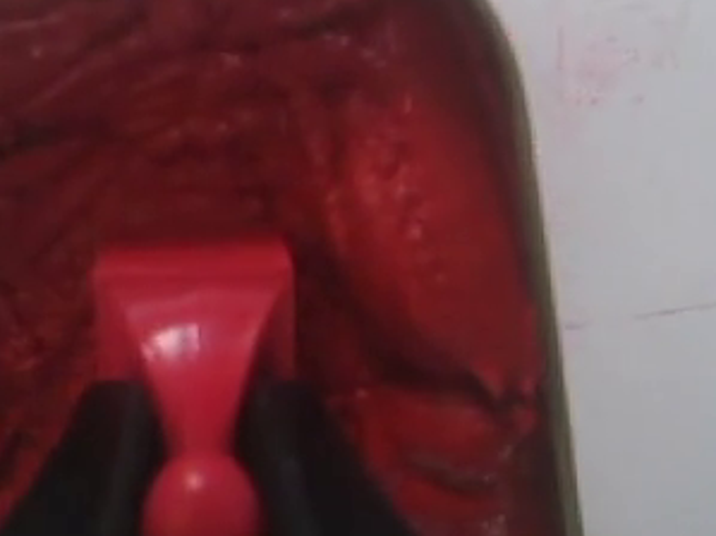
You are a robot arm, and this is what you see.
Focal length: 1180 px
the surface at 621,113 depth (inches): 7
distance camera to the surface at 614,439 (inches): 8
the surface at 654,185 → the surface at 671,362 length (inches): 1
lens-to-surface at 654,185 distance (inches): 8
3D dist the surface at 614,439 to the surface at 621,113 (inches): 2
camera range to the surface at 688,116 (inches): 7
